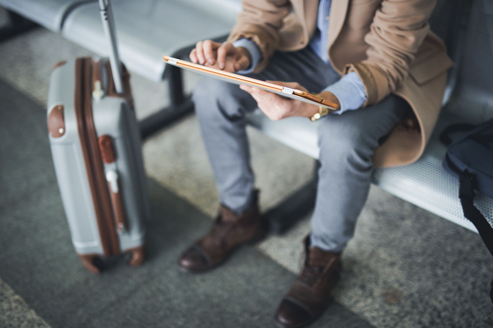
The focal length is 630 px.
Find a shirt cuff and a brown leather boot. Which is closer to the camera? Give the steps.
Shirt cuff: pixel (348, 92), depth ≈ 122.0 cm
Brown leather boot: pixel (223, 238), depth ≈ 149.6 cm
Comparison: 122.0 < 149.6
Closer: shirt cuff
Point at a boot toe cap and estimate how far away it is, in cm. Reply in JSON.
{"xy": [194, 260], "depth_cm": 147.2}
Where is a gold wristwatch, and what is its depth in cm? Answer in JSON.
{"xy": [323, 109], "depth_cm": 121.2}
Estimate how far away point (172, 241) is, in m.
1.561
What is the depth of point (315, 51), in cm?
143.9
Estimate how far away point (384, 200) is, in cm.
169.9
